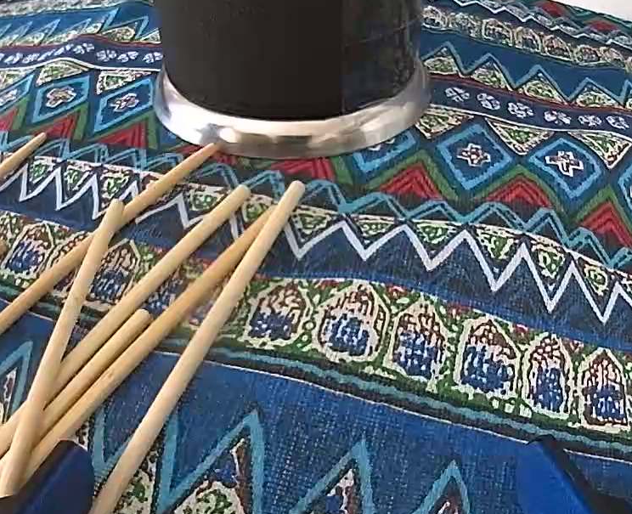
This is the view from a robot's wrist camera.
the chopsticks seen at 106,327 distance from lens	131 mm
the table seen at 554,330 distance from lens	134 mm
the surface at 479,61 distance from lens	233 mm
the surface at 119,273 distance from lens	148 mm
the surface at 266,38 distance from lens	156 mm
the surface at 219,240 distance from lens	155 mm
